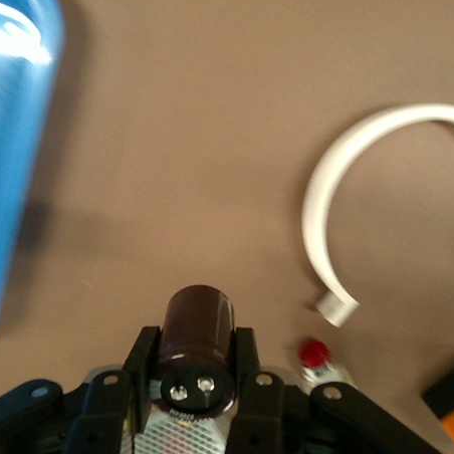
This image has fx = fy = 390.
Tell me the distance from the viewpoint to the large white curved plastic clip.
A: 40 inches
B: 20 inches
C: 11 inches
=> C
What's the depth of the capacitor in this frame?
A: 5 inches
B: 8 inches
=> A
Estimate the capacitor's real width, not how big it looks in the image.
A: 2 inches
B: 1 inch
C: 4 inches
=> B
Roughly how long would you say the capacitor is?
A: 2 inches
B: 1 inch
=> A
